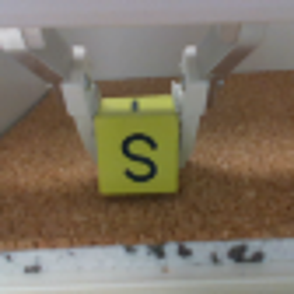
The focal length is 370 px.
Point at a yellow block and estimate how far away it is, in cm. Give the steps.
Position in the image: (138, 138)
Opposite edges: (100, 147), (177, 142)
Size in pixels = √((177 - 100)² + (147 - 142)²) = 77 px
Physical size ≈ 3.4 cm
Depth = focal length · physical size / size in pixels = 370 · 3.4 / 77 = 16.3 cm
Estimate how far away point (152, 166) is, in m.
0.17
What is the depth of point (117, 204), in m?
0.16
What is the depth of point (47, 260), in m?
0.14
